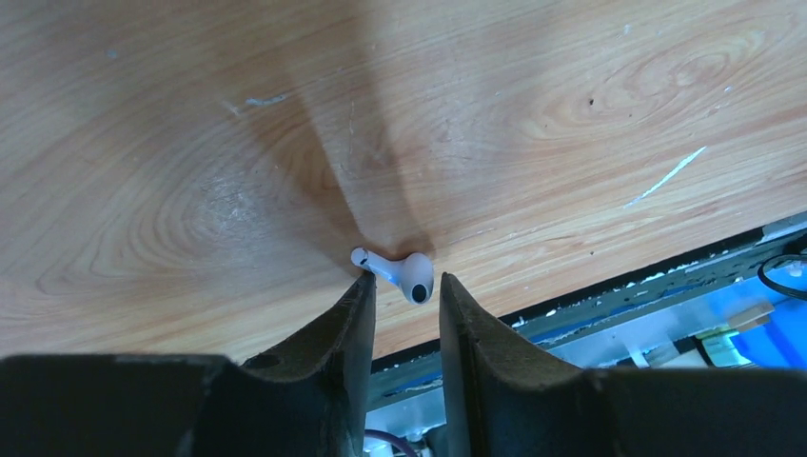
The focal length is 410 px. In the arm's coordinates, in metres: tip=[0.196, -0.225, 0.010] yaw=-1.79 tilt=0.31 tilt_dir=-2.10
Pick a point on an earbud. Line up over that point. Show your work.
Earbud: at (410, 271)
Spot straight below the gripper: (403, 269)
Gap right in the picture ≈ 0.000 m
Gap up in the picture ≈ 0.013 m
Picture right, in the arm's axes = (cos(yaw), sin(yaw)) = (cos(-1.79), sin(-1.79)) = (-0.217, -0.976)
Picture up, in the arm's axes = (-sin(yaw), cos(yaw)) = (0.976, -0.217)
Move = gap right · picture right + gap up · picture up = 0.000 · (-0.217, -0.976) + 0.013 · (0.976, -0.217) = (0.013, -0.003) m
New position = tip + move = (0.196, -0.225) + (0.013, -0.003) = (0.209, -0.228) m
Distance to move = √(0.013² + (-0.003)²) = 0.013 m
Lined up before the move (within 0.02 m)? 0.013 < 0.02, so yes
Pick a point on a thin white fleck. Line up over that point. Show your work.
Thin white fleck: at (684, 162)
Spot straight below the gripper: (403, 269)
Gap right in the picture ≈ 0.105 m
Gap up in the picture ≈ 0.027 m
Picture right, in the arm's axes = (cos(yaw), sin(yaw)) = (cos(-1.79), sin(-1.79)) = (-0.217, -0.976)
Picture up, in the arm's axes = (-sin(yaw), cos(yaw)) = (0.976, -0.217)
Move = gap right · picture right + gap up · picture up = 0.105 · (-0.217, -0.976) + 0.027 · (0.976, -0.217) = (0.004, -0.108) m
New position = tip + move = (0.196, -0.225) + (0.004, -0.108) = (0.200, -0.333) m
Distance to move = √(0.004² + (-0.108)²) = 0.108 m
Lined up before the move (within 0.02 m)? 0.108 ≥ 0.02, so no
